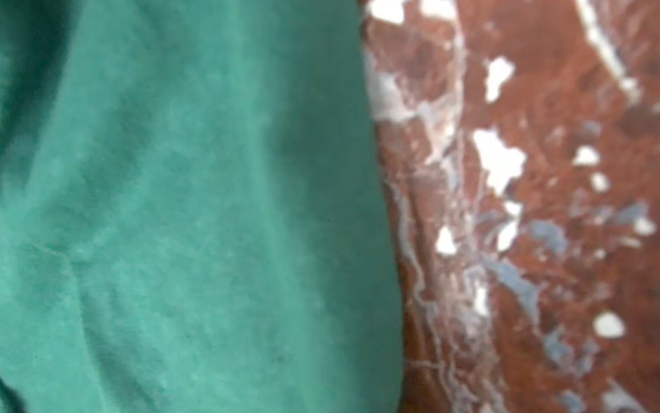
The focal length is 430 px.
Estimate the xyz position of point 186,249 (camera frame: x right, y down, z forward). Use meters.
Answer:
(-0.032, 0.009, 0.095)

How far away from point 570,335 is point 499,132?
0.108 feet

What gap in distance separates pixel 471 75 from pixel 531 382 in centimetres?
4.9

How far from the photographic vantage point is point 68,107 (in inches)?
3.75

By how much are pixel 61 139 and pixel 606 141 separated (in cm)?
10.6

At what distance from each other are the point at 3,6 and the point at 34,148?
1.12 inches

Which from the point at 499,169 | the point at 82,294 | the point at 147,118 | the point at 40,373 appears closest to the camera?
the point at 499,169

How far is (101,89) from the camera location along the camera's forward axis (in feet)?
0.295

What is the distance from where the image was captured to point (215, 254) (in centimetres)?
9.2

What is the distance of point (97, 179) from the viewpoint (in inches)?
3.85

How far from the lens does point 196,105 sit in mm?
85

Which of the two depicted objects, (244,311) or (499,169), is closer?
(499,169)

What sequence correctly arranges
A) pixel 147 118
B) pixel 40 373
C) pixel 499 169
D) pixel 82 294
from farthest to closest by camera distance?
pixel 40 373, pixel 82 294, pixel 147 118, pixel 499 169

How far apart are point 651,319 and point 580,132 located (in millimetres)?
28

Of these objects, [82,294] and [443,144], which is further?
[82,294]

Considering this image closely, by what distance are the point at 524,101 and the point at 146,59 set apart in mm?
69

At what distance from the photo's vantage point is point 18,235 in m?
0.116

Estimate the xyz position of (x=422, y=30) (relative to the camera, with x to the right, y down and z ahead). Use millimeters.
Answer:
(15, -26, 70)

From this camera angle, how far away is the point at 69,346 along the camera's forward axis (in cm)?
12.7

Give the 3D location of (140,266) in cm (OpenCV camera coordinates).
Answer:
(-4.5, 1.4, 10.3)

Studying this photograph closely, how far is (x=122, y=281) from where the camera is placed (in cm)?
10.7

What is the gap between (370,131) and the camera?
0.076 m

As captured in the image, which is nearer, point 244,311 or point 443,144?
point 443,144
